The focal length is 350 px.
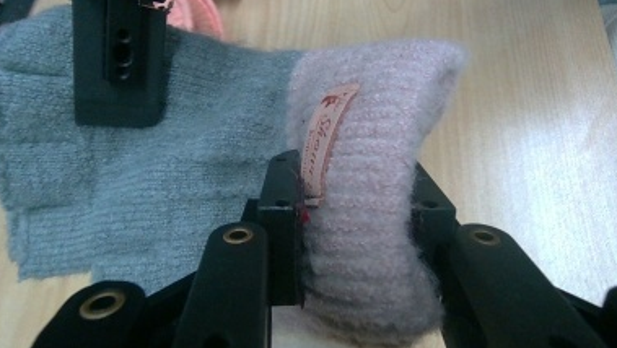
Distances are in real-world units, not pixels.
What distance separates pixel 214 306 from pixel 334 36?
0.270 meters

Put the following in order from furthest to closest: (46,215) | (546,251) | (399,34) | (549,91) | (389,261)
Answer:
1. (399,34)
2. (549,91)
3. (546,251)
4. (46,215)
5. (389,261)

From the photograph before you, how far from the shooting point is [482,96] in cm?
22.9

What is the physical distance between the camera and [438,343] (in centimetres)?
19.2

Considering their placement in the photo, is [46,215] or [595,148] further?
[595,148]

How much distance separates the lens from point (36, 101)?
11.9 centimetres

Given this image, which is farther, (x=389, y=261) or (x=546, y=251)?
(x=546, y=251)

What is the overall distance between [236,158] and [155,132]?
1.51 inches

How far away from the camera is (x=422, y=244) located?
7.8 centimetres

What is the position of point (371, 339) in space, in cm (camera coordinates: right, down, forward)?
(1.5, 3.8, 8.2)

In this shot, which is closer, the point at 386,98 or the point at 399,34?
the point at 386,98

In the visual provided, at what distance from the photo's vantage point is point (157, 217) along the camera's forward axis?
116 mm

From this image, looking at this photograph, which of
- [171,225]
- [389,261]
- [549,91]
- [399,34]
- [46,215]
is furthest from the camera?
[399,34]

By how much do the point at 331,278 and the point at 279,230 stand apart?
0.059 ft

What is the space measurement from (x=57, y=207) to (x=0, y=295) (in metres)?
0.271

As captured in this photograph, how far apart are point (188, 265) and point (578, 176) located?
0.684 ft

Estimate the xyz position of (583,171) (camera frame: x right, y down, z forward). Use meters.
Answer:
(0.153, -0.001, 0.195)

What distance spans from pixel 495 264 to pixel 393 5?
0.263 metres

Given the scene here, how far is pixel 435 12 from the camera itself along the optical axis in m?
0.262

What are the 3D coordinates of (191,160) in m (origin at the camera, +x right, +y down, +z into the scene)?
(-0.041, -0.005, 0.122)

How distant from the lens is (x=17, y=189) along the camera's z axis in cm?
12.4

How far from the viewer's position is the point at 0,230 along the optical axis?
0.345 m

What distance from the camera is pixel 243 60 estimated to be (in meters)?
0.162
